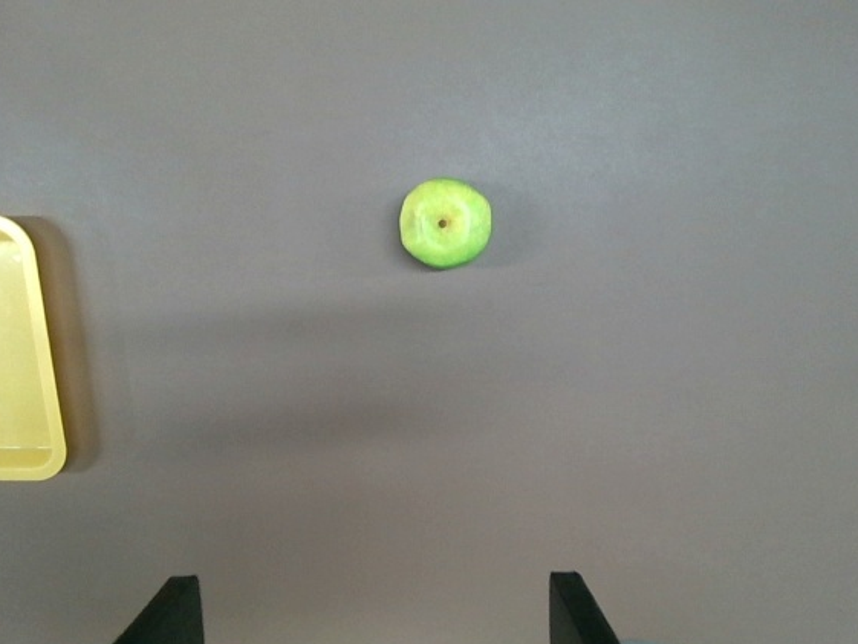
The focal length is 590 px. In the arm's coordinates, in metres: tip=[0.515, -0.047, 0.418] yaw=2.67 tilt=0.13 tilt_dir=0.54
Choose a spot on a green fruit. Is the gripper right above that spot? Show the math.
Green fruit: pixel (447, 217)
Spot straight below the gripper: (429, 332)
Gap right in the picture ~ 0.017 m
Gap up in the picture ~ 0.105 m
Picture right, in the arm's axes = (cos(yaw), sin(yaw)) = (cos(2.67), sin(2.67)) = (-0.891, 0.454)
Picture up, in the arm's axes = (-sin(yaw), cos(yaw)) = (-0.454, -0.891)
Move = gap right * picture right + gap up * picture up = 0.017 * (-0.891, 0.454) + 0.105 * (-0.454, -0.891) = (-0.063, -0.086) m
Target = tip + move = (0.515, -0.047) + (-0.063, -0.086) = (0.452, -0.133) m
Distance to move = sqrt((-0.063)**2 + (-0.086)**2) = 0.107 m
Lined up (within 0.02 m)? 0.107 >= 0.02, so no
